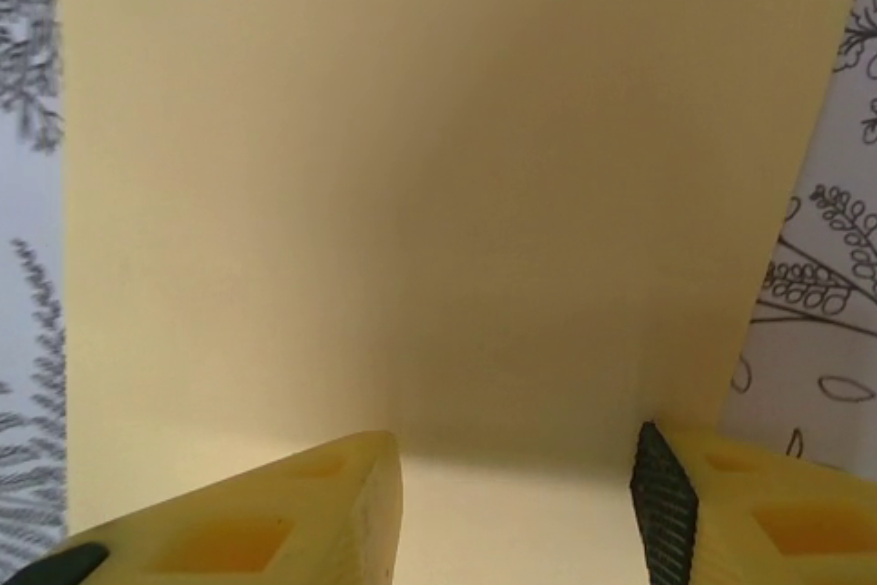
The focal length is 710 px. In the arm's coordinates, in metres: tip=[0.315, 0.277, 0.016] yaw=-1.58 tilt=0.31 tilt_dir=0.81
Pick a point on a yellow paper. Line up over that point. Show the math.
Yellow paper: pixel (431, 164)
Spot straight below the gripper: (529, 445)
Error right in the image ~ -0.011 m
Error up in the image ~ 0.039 m
Image right, in the arm's axes = (cos(yaw), sin(yaw)) = (cos(-1.58), sin(-1.58)) = (-0.009, -1.000)
Image up, in the arm's axes = (-sin(yaw), cos(yaw)) = (1.000, -0.009)
Move = error right * image right + error up * image up = -0.011 * (-0.009, -1.000) + 0.039 * (1.000, -0.009) = (0.039, 0.011) m
Target = tip + move = (0.315, 0.277) + (0.039, 0.011) = (0.354, 0.288) m
Length of the move = sqrt(0.039**2 + 0.011**2) = 0.041 m
Lined up to begin with (within 0.02 m)? 0.041 >= 0.02, so no
